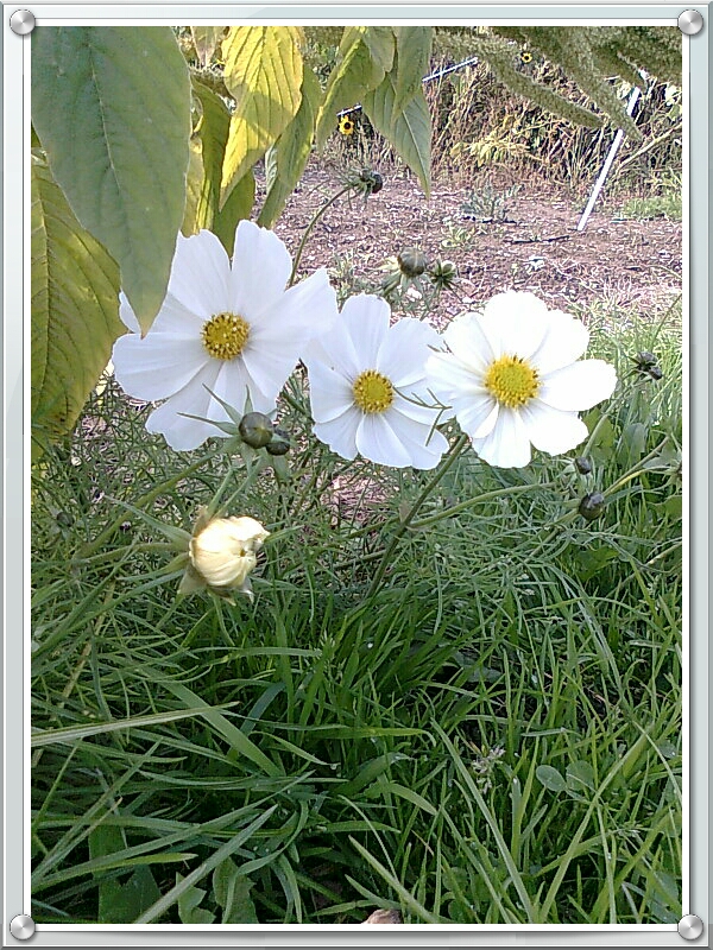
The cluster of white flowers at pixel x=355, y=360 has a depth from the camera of 51.7 cm.
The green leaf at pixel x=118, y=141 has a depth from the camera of 38.0 cm.
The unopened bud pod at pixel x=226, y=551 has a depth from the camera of 41.0 cm.
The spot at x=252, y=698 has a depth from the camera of 54.1 cm.
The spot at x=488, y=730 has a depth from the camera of 55.0 cm.
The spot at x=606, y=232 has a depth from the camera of 58.9 cm.
